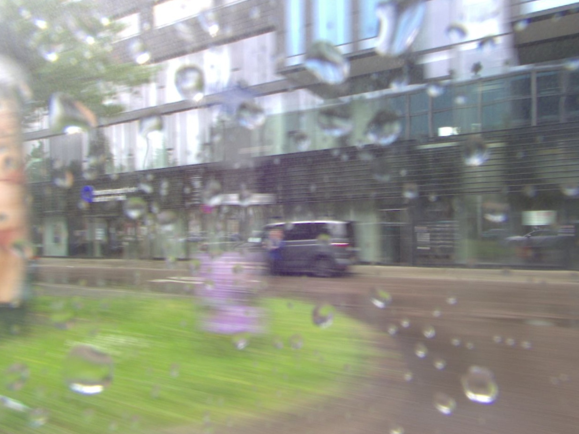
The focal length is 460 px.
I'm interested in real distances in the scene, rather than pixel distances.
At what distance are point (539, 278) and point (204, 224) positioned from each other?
53.1ft

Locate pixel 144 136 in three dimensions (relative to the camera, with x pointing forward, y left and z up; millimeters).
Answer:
(27321, 8529, 4560)

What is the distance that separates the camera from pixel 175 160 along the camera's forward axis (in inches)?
1022

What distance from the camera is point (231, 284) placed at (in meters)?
5.02

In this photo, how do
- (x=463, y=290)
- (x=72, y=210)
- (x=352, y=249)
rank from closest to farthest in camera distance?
(x=463, y=290) < (x=352, y=249) < (x=72, y=210)

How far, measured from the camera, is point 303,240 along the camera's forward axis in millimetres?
15894

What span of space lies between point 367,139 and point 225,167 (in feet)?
51.9

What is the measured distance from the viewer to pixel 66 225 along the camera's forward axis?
3077cm

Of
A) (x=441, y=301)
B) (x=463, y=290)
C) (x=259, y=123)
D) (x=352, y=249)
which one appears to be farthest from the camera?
(x=352, y=249)

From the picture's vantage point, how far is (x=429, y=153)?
64.2 feet

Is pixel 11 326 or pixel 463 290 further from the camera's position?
pixel 463 290

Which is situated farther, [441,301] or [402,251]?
[402,251]

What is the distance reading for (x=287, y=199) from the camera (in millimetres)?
21944

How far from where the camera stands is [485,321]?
26.4ft

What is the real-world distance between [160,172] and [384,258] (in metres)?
13.4

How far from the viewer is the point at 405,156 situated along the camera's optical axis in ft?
75.9

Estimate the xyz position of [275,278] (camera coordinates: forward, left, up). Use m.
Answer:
(16.02, 0.48, -2.09)

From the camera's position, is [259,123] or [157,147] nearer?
[259,123]

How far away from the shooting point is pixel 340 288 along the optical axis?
13.1m

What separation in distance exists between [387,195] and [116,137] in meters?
17.4

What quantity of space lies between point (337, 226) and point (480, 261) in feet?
20.8

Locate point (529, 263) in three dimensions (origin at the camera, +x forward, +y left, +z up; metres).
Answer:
(16.79, -8.79, -1.66)

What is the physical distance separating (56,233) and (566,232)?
34.3 meters
